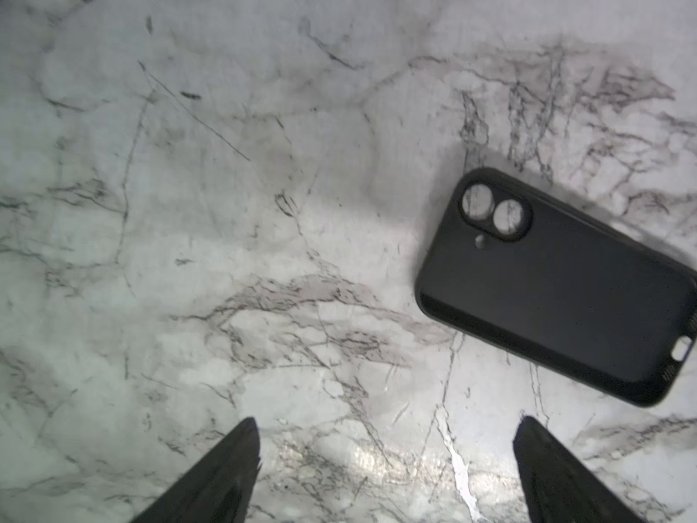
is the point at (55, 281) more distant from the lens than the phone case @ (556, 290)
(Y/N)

Y.

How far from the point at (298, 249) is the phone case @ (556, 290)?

14cm.

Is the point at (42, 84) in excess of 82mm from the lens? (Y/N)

Y.

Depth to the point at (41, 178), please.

16cm.

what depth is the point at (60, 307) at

17cm.

